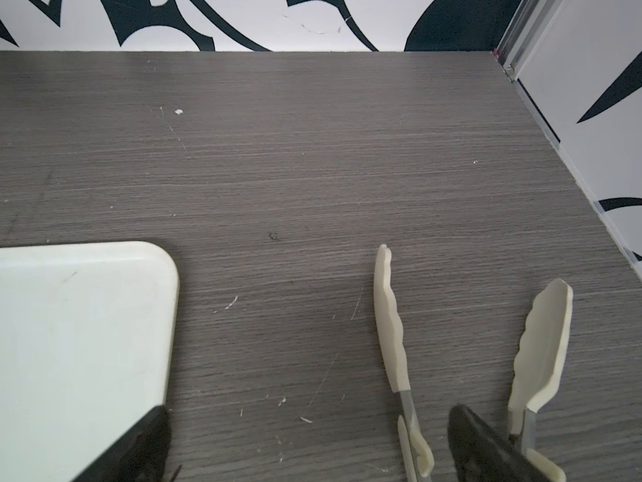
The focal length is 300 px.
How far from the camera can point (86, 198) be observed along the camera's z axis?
250 mm

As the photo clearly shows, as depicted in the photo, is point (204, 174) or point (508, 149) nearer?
point (204, 174)

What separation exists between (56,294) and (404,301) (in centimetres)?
25.1

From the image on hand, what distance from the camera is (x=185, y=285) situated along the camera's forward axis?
0.218m

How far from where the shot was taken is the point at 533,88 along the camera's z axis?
17.27 inches

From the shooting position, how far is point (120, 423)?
0.557 feet

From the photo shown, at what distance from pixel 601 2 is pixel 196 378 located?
1.750 ft

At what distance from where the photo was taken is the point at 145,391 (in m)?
0.179

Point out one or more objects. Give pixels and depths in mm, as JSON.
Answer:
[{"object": "white rectangular tray", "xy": [19, 349], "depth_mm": 185}]

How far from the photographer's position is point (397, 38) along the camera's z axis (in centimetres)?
42.9

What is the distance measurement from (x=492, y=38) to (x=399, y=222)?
365mm

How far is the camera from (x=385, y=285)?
0.194 m

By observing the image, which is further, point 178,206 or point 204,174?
point 204,174

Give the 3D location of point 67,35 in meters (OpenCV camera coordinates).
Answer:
(-0.317, -0.240, 0.371)

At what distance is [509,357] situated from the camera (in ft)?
0.694

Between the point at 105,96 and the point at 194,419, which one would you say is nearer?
the point at 194,419

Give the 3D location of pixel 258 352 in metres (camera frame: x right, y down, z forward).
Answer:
(-0.043, 0.071, 0.199)

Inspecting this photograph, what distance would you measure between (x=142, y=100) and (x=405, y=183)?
0.289m
